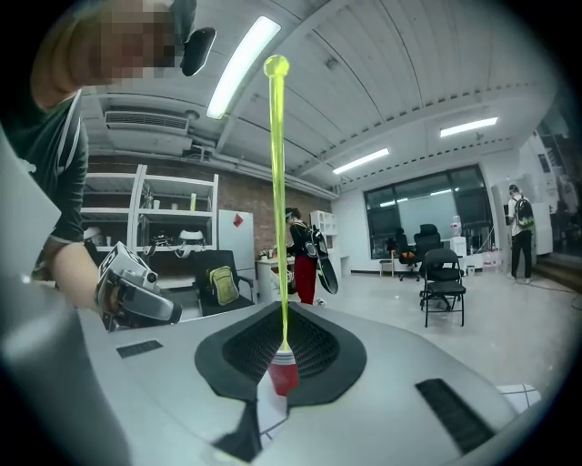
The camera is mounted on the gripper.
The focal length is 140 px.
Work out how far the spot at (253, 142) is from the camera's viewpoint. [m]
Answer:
2.231
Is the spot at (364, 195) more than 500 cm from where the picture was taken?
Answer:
no
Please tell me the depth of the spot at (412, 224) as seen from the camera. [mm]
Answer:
2993
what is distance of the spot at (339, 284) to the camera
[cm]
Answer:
303.0
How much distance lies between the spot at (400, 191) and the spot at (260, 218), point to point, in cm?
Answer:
394.6
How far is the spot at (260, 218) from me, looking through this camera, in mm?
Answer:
2849
